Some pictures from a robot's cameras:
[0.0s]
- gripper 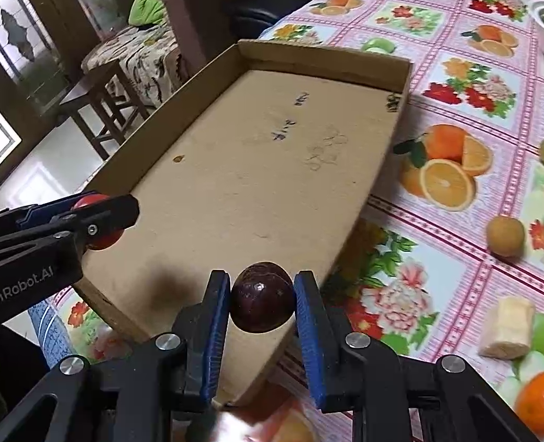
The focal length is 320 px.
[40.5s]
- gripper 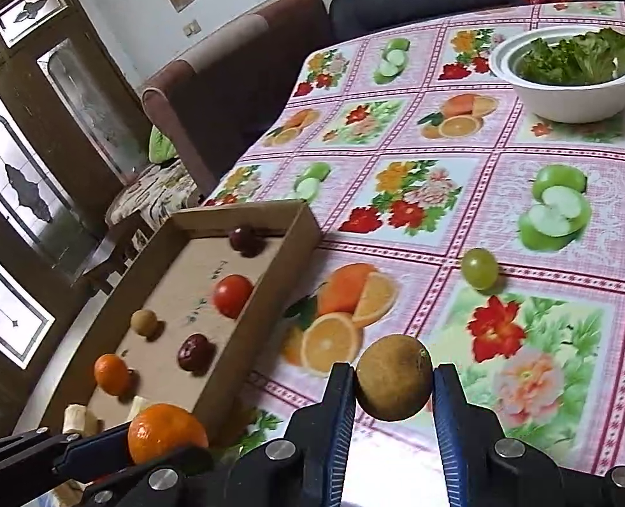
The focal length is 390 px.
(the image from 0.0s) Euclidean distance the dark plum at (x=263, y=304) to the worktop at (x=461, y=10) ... 19.1 inches.
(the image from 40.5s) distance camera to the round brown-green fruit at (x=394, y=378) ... 4.3 inches.
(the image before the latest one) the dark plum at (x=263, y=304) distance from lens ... 4.6 inches.
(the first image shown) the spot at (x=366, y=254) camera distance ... 7.9 inches.
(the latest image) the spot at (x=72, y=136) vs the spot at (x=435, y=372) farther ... The spot at (x=72, y=136).
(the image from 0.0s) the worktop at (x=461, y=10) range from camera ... 13.2 inches.
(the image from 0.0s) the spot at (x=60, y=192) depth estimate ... 70.3 inches.
